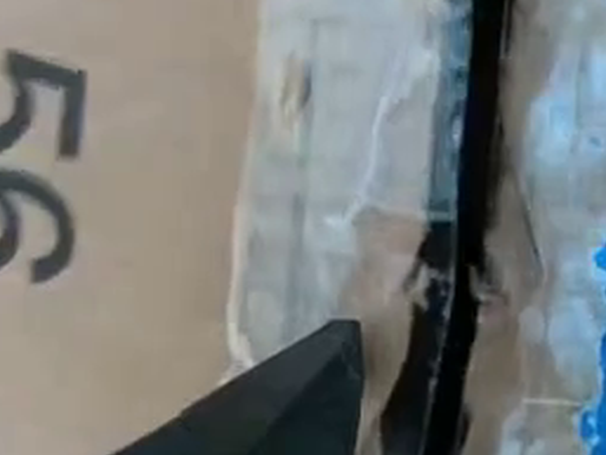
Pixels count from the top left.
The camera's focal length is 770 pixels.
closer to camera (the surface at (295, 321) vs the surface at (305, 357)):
the surface at (305, 357)
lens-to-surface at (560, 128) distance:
9.8 centimeters
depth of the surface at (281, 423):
7.6 centimeters
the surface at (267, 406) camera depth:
7.9 centimeters
